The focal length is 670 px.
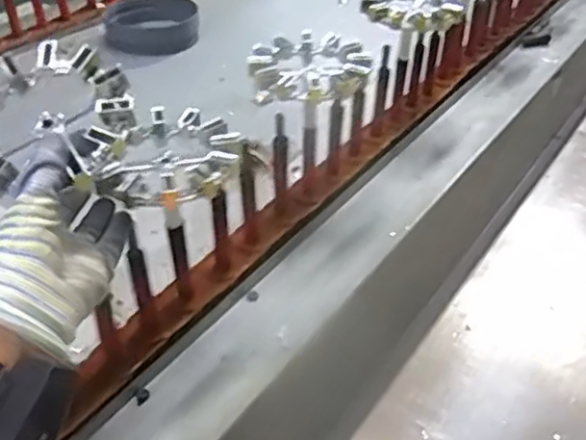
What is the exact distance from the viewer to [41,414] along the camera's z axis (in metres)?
0.347

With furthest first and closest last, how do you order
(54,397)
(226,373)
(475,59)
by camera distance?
(475,59) → (226,373) → (54,397)

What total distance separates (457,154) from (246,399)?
0.463 m

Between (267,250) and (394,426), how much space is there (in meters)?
0.260

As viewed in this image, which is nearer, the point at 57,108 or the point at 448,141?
the point at 57,108

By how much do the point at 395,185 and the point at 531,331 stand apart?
28.0cm

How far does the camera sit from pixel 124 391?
59.7cm

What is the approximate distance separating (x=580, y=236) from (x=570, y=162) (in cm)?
19.5

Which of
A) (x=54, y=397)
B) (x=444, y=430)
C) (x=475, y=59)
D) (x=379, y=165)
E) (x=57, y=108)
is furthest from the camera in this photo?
(x=475, y=59)

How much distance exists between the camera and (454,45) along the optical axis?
101.2 centimetres

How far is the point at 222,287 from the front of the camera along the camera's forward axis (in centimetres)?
68.1

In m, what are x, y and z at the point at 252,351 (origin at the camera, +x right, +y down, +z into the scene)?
(-0.038, 0.125, 0.644)

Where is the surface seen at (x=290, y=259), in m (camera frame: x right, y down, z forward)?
(-0.003, 0.043, 0.738)

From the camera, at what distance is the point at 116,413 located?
588 mm

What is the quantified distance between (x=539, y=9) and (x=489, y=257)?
1.736ft

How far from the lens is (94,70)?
0.494 metres

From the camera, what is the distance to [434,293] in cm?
93.4

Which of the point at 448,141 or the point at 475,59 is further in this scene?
the point at 475,59

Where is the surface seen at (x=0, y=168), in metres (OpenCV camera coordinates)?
(-0.194, -0.034, 0.453)

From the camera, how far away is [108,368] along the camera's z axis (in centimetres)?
59.7

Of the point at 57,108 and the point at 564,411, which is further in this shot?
the point at 564,411

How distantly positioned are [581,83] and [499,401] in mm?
791

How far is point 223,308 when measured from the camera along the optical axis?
682mm
